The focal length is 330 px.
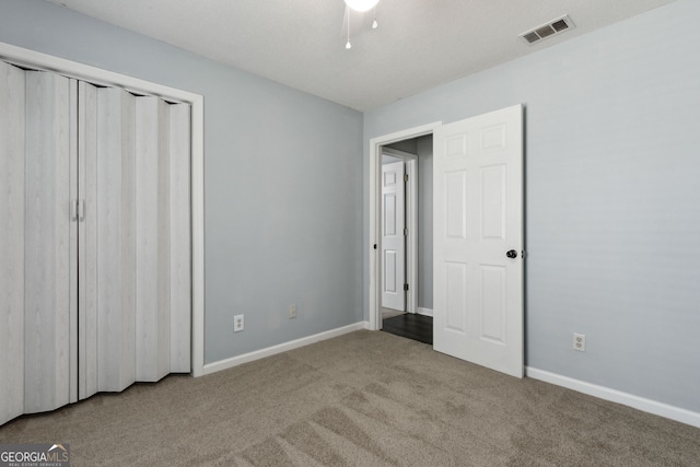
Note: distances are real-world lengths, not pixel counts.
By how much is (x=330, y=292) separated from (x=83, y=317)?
6.98 ft

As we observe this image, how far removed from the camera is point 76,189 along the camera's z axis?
2.14 meters

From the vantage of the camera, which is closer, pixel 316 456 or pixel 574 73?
pixel 316 456

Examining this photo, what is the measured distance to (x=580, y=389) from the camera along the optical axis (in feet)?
7.76

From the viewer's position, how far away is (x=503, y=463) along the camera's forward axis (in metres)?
1.63

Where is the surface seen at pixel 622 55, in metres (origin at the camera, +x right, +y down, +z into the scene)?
(1.82, -1.19, 2.21)

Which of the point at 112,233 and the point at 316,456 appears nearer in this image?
the point at 316,456

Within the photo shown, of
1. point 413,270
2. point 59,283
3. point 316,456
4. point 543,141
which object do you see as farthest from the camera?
point 413,270

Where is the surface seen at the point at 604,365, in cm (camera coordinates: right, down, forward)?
(175, 91, 229)

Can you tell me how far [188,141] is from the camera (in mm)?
2625

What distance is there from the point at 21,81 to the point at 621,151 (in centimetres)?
380

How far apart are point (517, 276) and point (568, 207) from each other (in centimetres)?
63

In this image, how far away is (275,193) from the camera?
3.15 meters

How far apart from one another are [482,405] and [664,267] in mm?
1426

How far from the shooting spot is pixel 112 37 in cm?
226

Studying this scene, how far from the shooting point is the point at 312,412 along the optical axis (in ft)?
6.87

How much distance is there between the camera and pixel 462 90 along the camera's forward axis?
3.05 m

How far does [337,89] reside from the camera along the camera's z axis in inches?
130

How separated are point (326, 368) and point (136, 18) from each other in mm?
2894

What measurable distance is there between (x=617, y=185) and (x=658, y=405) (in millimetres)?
1413

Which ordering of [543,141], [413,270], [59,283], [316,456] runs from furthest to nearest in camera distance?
1. [413,270]
2. [543,141]
3. [59,283]
4. [316,456]

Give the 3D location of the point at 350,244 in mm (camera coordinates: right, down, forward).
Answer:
(6, 127, 3846)

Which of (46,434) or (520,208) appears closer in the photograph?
(46,434)
